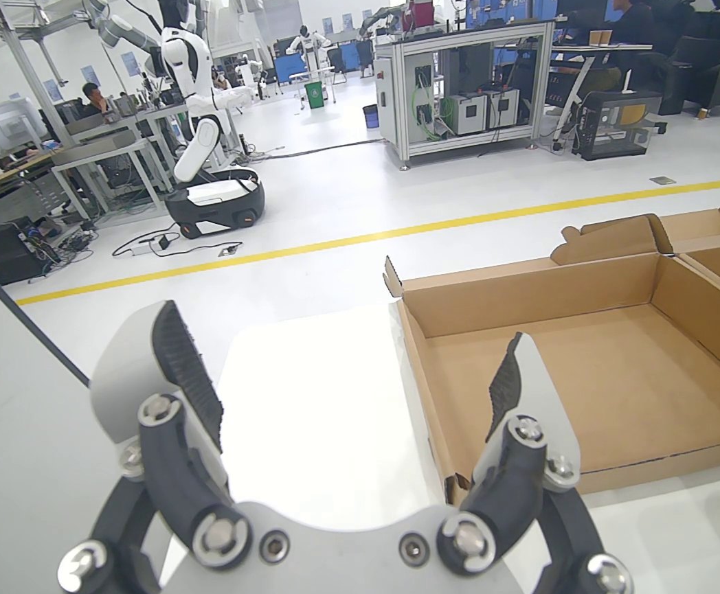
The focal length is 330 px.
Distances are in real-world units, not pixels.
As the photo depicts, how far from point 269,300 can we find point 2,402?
1.368m

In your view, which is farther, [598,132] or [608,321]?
[598,132]

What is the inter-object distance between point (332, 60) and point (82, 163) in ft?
15.650

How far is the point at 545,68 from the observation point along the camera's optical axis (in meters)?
2.661

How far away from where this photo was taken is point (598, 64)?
266.7cm

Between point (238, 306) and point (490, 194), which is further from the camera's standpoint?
point (490, 194)

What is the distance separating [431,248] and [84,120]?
368.1cm

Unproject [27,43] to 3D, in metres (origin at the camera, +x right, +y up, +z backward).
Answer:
(-3.353, 2.592, -2.947)

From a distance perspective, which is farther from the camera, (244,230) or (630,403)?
(244,230)

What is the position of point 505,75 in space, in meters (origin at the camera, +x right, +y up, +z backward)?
(1.417, 2.166, -3.304)

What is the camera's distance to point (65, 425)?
44.5 cm

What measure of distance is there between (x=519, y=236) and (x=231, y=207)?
75.61 inches

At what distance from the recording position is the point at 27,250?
90.41 inches

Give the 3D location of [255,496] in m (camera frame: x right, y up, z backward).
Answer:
(-0.096, -0.183, -0.283)

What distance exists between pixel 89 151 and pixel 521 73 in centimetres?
395.7

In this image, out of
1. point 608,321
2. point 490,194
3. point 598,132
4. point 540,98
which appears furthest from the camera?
point 540,98

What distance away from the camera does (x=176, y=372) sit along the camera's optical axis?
0.286 feet

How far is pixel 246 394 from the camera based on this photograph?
38.1cm

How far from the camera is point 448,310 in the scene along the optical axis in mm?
403

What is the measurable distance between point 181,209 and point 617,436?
264.5cm

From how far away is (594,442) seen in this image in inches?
11.01

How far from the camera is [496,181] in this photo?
2.472 meters

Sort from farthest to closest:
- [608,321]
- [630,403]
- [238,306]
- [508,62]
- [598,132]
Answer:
[508,62]
[598,132]
[238,306]
[608,321]
[630,403]
